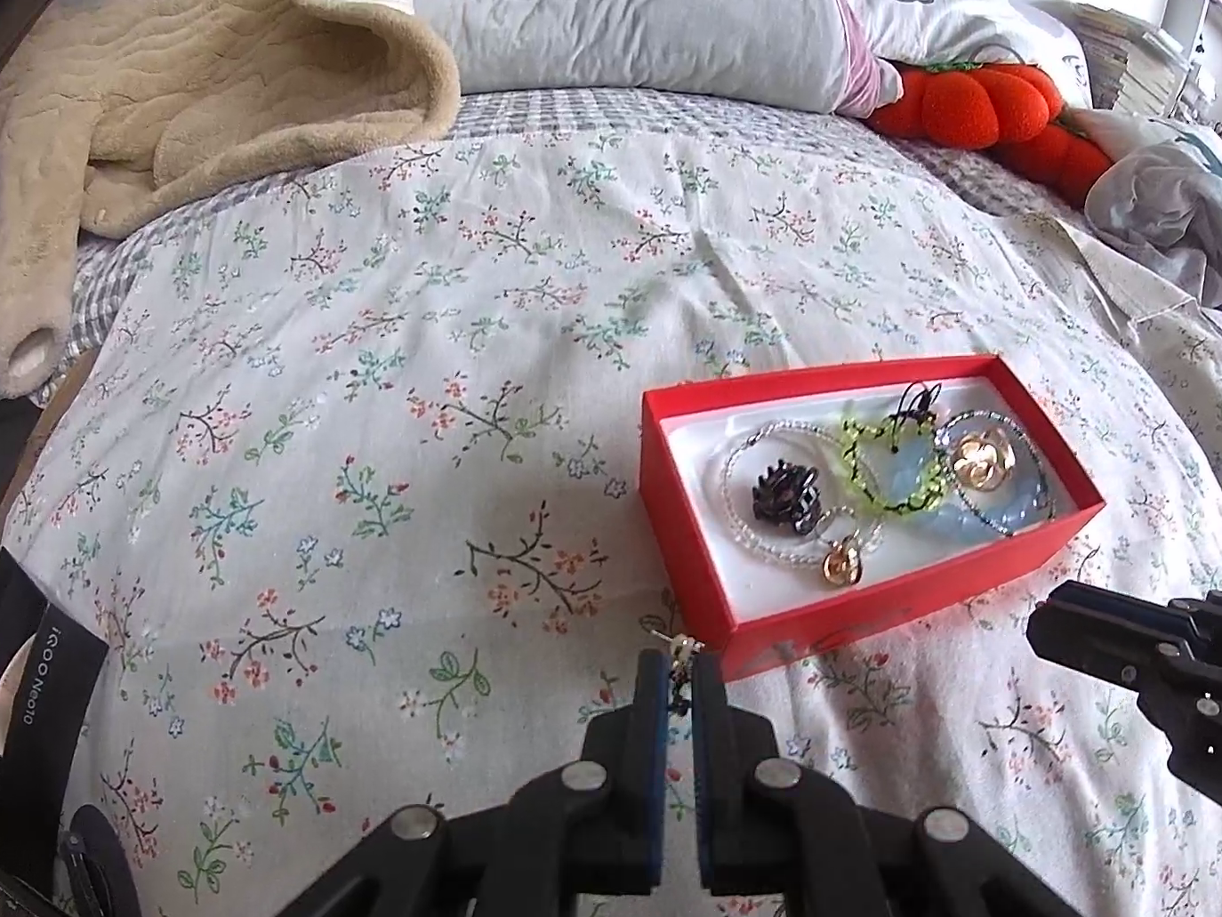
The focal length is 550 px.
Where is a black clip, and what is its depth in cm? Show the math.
Pixel: (783, 497)
Edge pixels: (753, 487), (821, 506)
Size in pixels = √((821 - 753)² + (506 - 487)²) = 71 px
Actual size ≈ 2.5 cm
Depth = focal length × actual size / size in pixels = 550 × 2.5 / 71 = 19.4 cm
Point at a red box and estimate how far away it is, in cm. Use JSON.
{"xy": [692, 542], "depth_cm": 16.5}
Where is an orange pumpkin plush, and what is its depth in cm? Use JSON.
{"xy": [976, 106], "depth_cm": 51.6}
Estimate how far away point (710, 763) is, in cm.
8.2
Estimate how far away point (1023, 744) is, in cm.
17.9
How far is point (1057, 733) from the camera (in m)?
0.182
